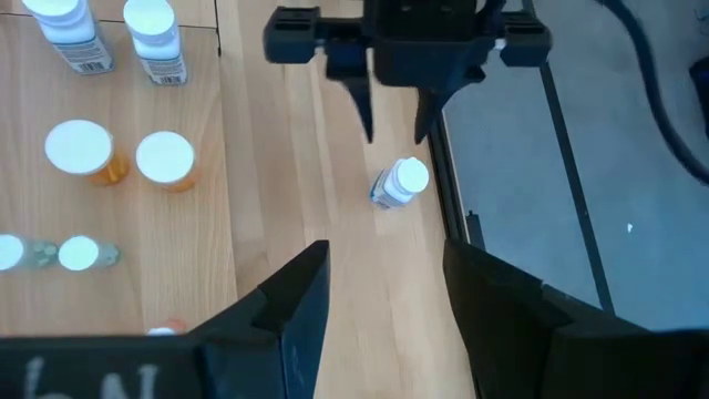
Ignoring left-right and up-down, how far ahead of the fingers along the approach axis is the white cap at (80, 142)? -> 188 mm
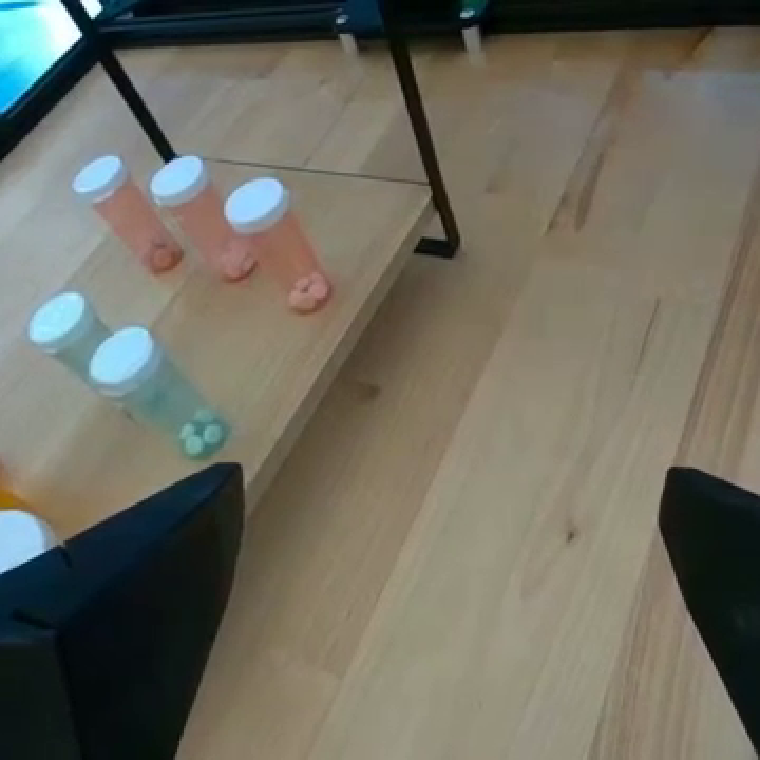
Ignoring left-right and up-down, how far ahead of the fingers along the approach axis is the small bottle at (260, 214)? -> 187 mm
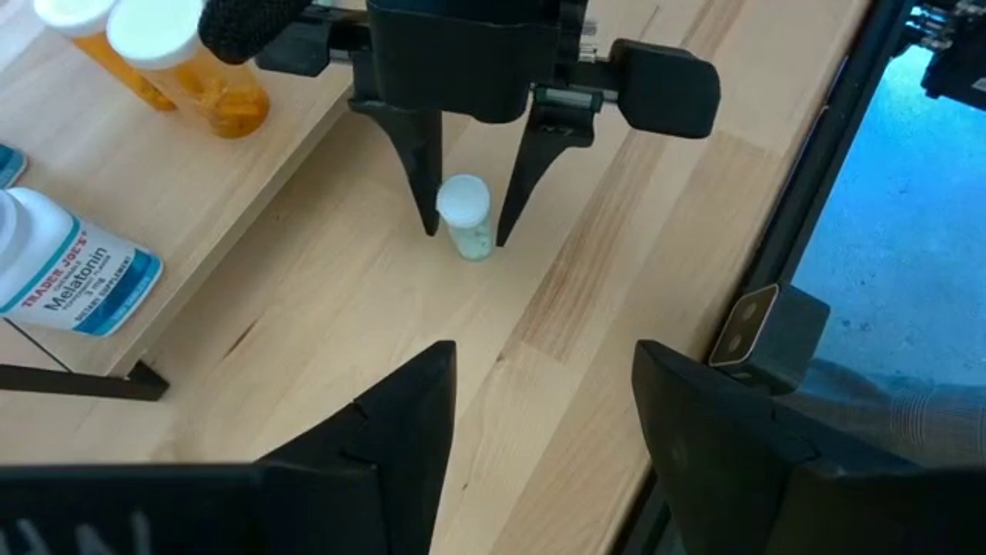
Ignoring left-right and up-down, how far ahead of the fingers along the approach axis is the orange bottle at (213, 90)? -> 168 mm
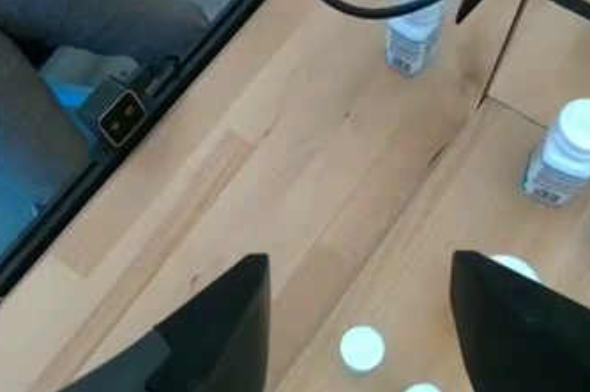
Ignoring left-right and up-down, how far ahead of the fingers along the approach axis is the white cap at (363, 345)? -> 194 mm
